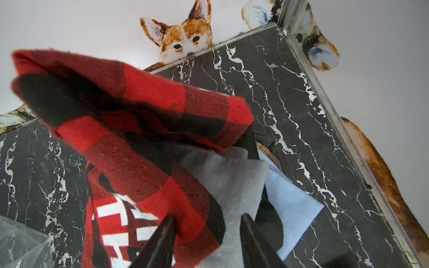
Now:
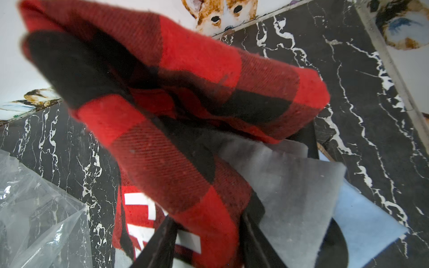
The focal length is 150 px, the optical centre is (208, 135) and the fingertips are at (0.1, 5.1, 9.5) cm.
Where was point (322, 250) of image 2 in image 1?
[255, 227]
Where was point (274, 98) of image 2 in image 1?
[212, 118]
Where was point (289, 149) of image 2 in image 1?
[235, 154]
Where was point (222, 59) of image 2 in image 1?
[171, 93]
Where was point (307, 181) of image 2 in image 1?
[244, 176]
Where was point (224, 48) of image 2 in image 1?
[172, 85]
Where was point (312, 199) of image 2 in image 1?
[247, 189]
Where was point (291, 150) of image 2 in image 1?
[236, 154]
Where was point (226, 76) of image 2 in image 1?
[174, 104]
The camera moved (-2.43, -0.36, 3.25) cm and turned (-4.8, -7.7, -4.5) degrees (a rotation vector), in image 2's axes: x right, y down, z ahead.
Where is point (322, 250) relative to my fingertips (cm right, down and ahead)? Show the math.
Match in image 1: (255, 227)
Lens distortion: small
With the camera's turn undone = (255, 227) rotated by (4.8, 7.7, 4.5) degrees = (268, 219)
Disparity in x = 268 - 322 = -54 px
Pixels from centre = 268 - 208 = 60 px
Depth = (focal length × move right - pixels from centre × move ahead) / disparity = (150 × (-2.43) - 60 × 3.25) / (-54) = (-364.5 - 195) / (-54) = -559.5 / (-54) = 10.4 cm
Right of the camera ≈ 7.9 cm
Down from the camera ≈ 7.4 cm
Offset = (right, down, depth) - fingertips = (7.9, 7.4, 10.4) - (0.1, 5.1, 9.5) = (7.8, 2.3, 0.9) cm
Would closing now pinch that exact spot? no
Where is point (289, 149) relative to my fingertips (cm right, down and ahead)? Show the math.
Match in image 1: (235, 154)
Lens distortion: small
With the camera's turn undone = (235, 154) rotated by (4.8, 7.7, 4.5) degrees = (255, 145)
Disparity in x = 255 - 289 = -34 px
Pixels from centre = 255 - 208 = 47 px
Depth = (focal length × move right - pixels from centre × move ahead) / disparity = (150 × (-2.43) - 47 × 3.25) / (-34) = (-364.5 - 152.75) / (-34) = -517.25 / (-34) = 15.2 cm
Right of the camera ≈ 8.3 cm
Down from the camera ≈ 1.3 cm
Offset = (right, down, depth) - fingertips = (8.3, 1.3, 15.2) - (0.1, 5.1, 9.5) = (8.2, -3.8, 5.7) cm
Would closing now pinch that exact spot? no
